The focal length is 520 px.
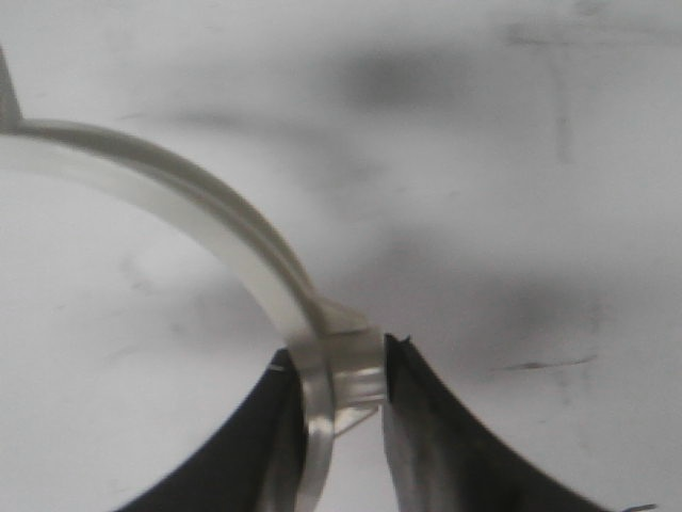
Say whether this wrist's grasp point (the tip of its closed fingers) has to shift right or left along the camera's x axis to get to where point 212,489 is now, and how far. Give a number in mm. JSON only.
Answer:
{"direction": "left", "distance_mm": 19}

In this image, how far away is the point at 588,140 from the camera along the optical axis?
0.188 meters

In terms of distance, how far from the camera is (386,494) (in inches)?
8.20

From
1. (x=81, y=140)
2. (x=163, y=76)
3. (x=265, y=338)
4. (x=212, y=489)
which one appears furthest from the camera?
(x=265, y=338)

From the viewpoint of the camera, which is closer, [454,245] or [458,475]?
[458,475]

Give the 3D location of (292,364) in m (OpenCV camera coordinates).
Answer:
(-0.009, 0.024, 0.103)

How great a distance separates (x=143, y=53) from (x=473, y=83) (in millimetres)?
110

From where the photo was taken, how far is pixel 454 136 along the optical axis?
0.602 feet

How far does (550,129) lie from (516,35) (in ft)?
0.112

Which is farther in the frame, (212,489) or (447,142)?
(447,142)

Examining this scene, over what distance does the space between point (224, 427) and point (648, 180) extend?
17.9cm

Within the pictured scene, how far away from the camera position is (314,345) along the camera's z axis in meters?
0.103

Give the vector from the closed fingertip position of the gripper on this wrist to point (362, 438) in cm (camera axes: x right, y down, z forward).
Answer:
(0.7, 4.3, 8.6)

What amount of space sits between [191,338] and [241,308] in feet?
0.069

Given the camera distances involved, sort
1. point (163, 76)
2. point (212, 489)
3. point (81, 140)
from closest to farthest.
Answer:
point (212, 489)
point (81, 140)
point (163, 76)

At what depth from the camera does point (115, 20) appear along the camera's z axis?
16.7cm

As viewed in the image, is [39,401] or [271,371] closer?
[271,371]

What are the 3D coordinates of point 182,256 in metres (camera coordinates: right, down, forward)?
(-0.054, 0.004, 0.183)

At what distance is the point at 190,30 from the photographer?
0.556 feet

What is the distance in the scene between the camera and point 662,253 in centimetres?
19.8

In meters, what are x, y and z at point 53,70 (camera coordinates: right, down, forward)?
(-0.090, -0.055, 0.168)

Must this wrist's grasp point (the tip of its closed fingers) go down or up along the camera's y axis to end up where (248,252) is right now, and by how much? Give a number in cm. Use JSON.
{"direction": "up", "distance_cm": 3.0}

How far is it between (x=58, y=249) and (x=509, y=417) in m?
0.177

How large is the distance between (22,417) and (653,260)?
238mm

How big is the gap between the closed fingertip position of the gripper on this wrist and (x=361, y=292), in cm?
7.7

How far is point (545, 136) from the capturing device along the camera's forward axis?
0.186 metres

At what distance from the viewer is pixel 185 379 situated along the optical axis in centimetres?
19.2
